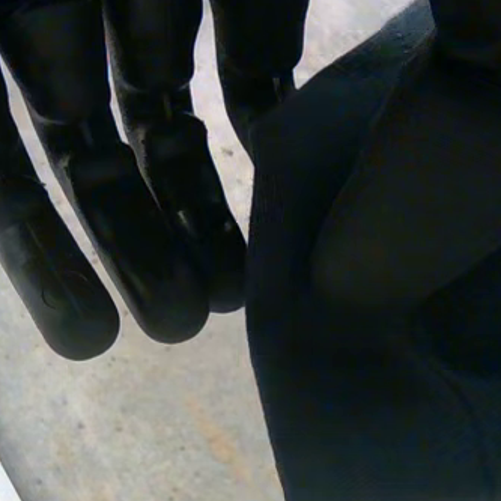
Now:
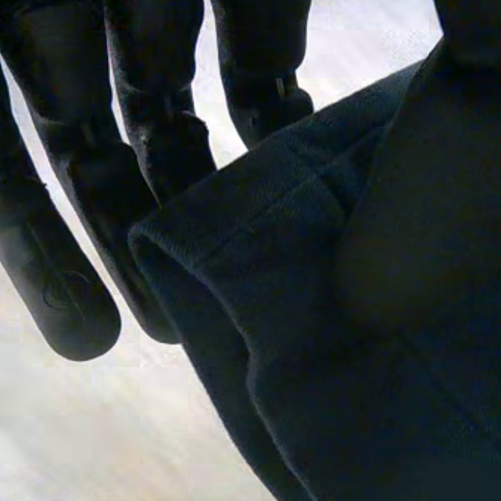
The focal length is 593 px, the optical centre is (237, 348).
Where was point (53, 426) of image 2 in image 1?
[213, 401]
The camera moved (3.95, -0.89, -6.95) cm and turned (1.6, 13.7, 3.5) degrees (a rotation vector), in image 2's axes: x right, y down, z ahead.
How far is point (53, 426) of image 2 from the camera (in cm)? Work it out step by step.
Same point in image 1: (213, 401)
Lens distortion: small
With the camera's turn undone = (213, 401) rotated by (-1.6, -13.7, -3.5) degrees = (71, 426)
Shift in x = 71 − 53 = 18 px
Pixels from centre = 71 − 237 = -166 px
Depth = (focal length × move right − pixels from centre × move ahead) ÷ shift = (593 × 3.95 − (-166) × (-6.95)) ÷ 18 = (2342.35 − 1153.7) ÷ 18 = 1188.65 ÷ 18 = 66.0 cm
